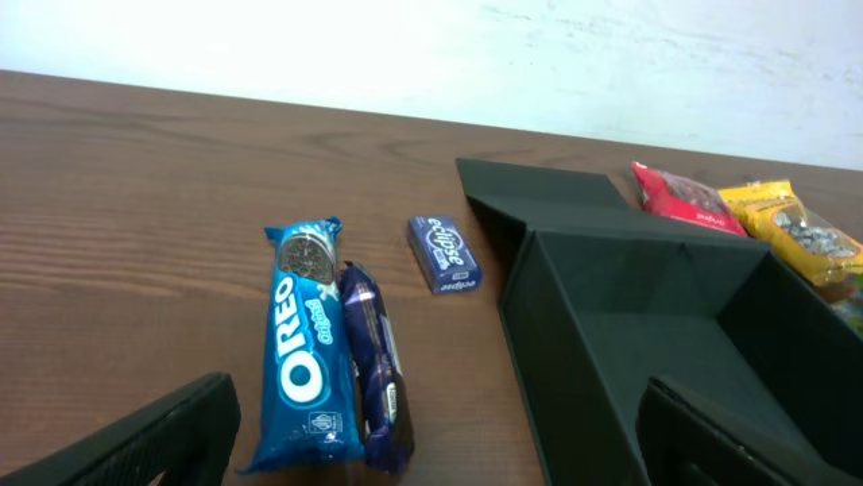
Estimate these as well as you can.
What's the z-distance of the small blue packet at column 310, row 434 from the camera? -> 210 millimeters
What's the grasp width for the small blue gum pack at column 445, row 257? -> 40 millimeters
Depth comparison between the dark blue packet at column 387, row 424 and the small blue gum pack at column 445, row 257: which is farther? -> The small blue gum pack
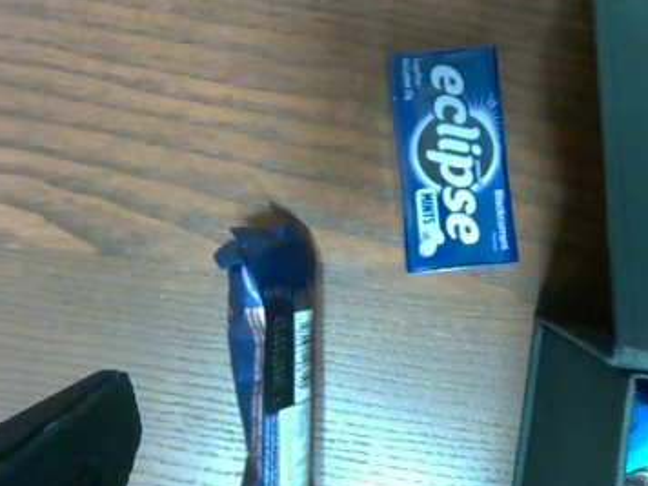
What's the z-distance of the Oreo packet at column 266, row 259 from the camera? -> 201 millimeters
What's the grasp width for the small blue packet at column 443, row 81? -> 36 millimeters
